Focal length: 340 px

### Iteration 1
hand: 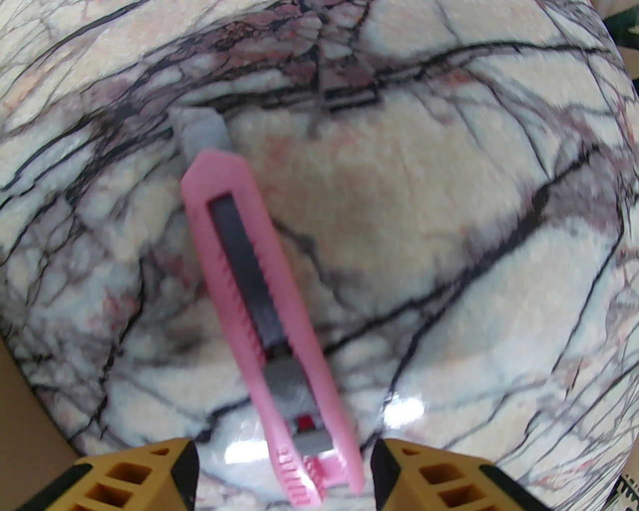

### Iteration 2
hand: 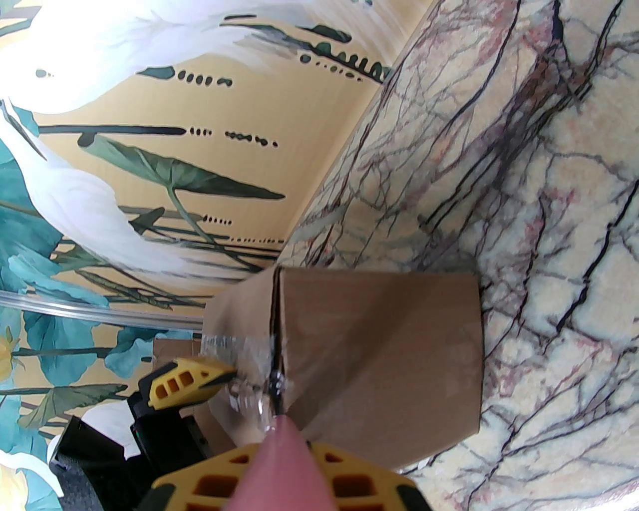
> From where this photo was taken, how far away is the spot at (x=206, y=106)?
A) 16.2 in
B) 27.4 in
A)
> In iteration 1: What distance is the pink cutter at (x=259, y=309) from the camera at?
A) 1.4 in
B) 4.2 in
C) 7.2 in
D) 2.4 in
B)
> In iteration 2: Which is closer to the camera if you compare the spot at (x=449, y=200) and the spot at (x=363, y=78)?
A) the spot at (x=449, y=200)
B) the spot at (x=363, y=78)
A)
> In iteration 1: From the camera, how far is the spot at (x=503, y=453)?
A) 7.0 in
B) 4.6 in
B)
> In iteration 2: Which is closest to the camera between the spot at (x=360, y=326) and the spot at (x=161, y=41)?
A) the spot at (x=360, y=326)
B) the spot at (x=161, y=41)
A)
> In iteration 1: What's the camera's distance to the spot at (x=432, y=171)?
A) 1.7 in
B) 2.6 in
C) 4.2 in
C)
